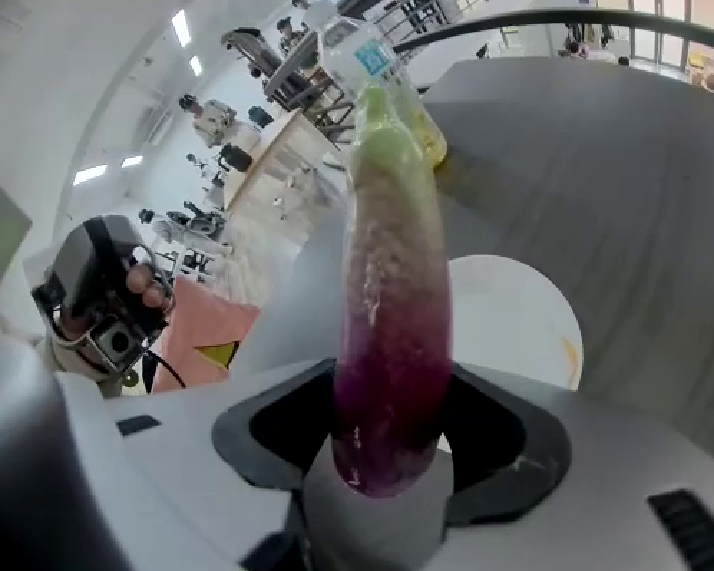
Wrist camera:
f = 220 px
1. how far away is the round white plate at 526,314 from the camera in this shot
12.3 cm
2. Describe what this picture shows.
A gripper holds a shiny purple and green vegetable-like object above a grey table with a white plate and a clear bottle, while people work at other tables in a bright room behind.
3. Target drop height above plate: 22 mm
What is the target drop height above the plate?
The target drop height above the plate is 22 mm.
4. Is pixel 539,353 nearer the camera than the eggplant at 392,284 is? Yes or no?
No
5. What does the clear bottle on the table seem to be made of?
Clear plastic
